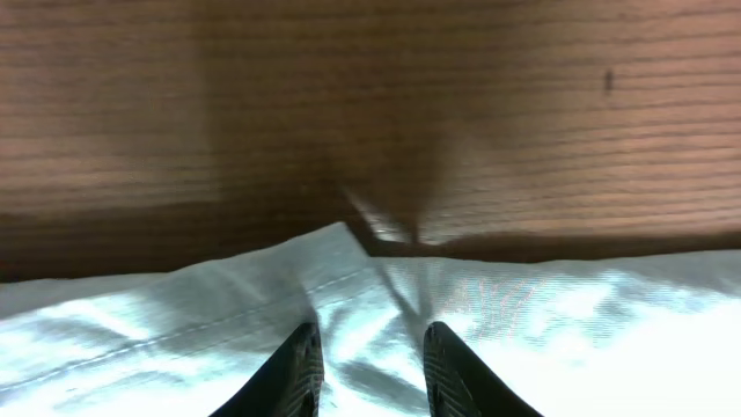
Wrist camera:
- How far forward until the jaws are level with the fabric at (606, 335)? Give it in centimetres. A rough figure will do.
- 1 cm
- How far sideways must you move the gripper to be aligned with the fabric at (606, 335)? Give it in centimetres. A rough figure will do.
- Right by 7 cm
